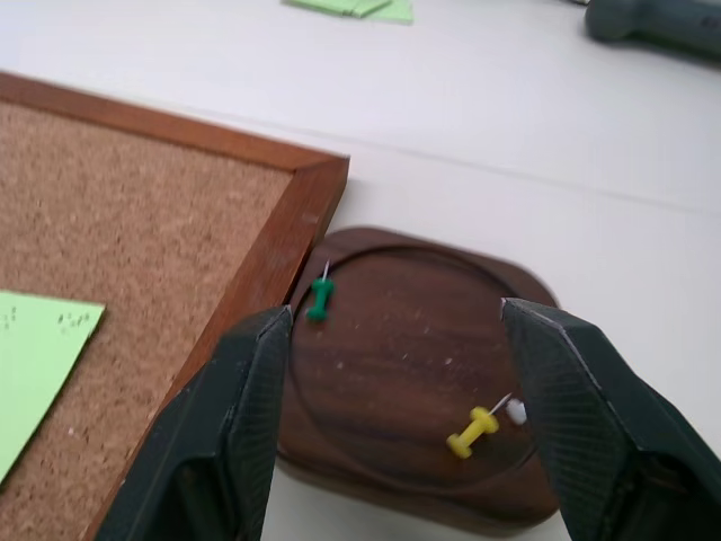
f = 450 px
Question: From the camera, how far is the point at 372,326 in mm?
Answer: 142 millimetres

Question: Let me check the distance from the point at 167,256 to the point at 391,452. [mm]
Answer: 95 millimetres

Question: Which is closest to the camera between the point at 391,452 and the point at 167,256?
Answer: the point at 391,452

Question: Along the viewing direction, how far away is the point at 376,301 in mm?
Answer: 148 millimetres

Question: Can you tell how far the point at 439,339 is from the camera in mm?
Answer: 141 millimetres

